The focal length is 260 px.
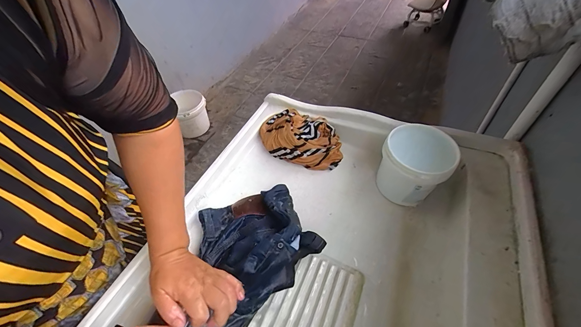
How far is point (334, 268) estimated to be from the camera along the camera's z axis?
458 millimetres

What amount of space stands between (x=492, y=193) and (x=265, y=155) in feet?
1.450

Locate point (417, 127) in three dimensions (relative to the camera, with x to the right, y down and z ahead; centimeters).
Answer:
(25.4, -7.1, 52.3)

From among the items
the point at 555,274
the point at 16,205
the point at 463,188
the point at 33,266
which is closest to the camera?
the point at 16,205

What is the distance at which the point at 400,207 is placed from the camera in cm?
54.1

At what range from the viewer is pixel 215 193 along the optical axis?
51.8 cm

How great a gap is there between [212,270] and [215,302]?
5.2 centimetres

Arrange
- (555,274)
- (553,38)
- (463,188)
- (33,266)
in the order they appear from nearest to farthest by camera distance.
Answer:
(33,266)
(555,274)
(553,38)
(463,188)

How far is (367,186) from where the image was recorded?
57.7 centimetres

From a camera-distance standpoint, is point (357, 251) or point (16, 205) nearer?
point (16, 205)

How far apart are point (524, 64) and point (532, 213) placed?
1.252 feet

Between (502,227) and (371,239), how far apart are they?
20.7 centimetres

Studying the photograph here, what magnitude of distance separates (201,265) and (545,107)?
2.123 feet

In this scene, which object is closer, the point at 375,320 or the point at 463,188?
the point at 375,320

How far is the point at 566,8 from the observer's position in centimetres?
34.9

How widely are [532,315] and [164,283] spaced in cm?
47.6

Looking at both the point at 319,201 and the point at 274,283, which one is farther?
the point at 319,201

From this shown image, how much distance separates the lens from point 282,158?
59.5 centimetres

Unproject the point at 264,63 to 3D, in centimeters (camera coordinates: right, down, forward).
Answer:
(-23.8, -90.0, 236.1)

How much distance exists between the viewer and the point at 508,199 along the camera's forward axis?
44.2 centimetres

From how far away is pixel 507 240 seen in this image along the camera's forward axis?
41.1cm

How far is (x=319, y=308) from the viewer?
0.421 m

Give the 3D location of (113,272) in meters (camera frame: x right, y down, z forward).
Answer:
(-0.288, 0.179, 0.428)
